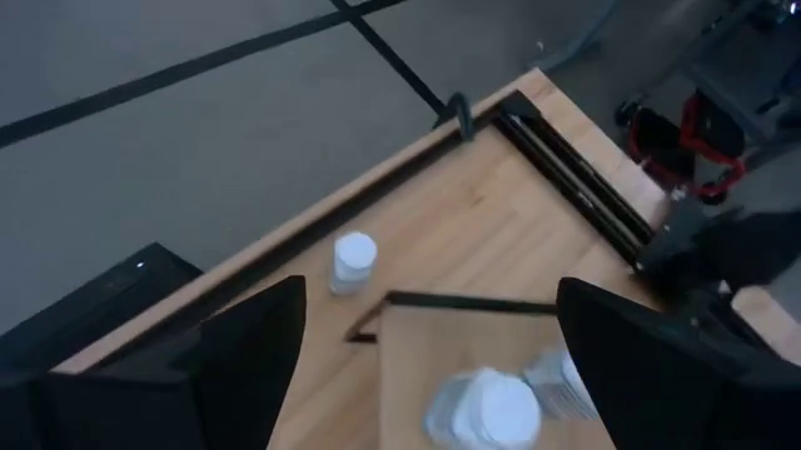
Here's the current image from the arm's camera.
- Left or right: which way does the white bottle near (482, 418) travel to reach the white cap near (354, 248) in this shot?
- left
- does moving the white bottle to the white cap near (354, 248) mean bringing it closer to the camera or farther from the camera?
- farther
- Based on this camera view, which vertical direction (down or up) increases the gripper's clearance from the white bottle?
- up
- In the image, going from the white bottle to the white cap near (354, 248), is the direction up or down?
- up
